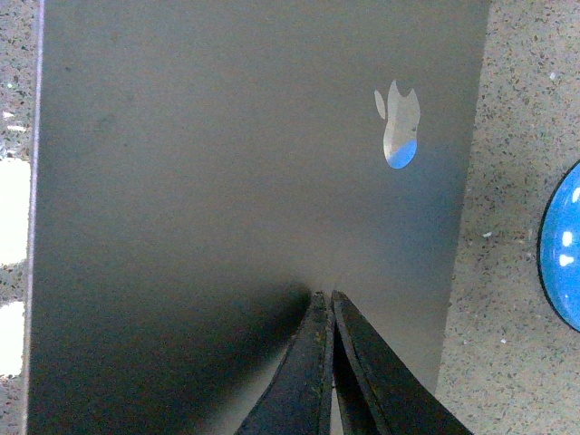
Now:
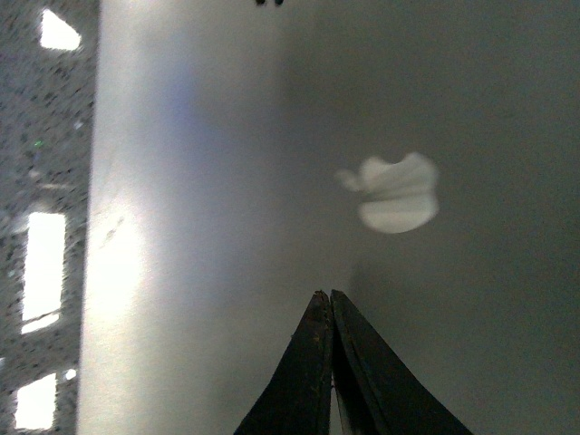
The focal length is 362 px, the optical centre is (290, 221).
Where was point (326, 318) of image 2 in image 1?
on the gripper
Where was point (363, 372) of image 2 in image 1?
on the gripper
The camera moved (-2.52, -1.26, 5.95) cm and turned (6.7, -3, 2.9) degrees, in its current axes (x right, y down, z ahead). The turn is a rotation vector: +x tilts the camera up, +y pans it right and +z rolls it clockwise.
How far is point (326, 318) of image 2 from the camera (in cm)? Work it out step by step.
Match in image 1: it moves with the camera, so can't triangulate
Depth by eye: about 8.5 cm
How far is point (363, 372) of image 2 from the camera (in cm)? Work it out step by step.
Match in image 1: it moves with the camera, so can't triangulate
Depth by eye: about 6.9 cm
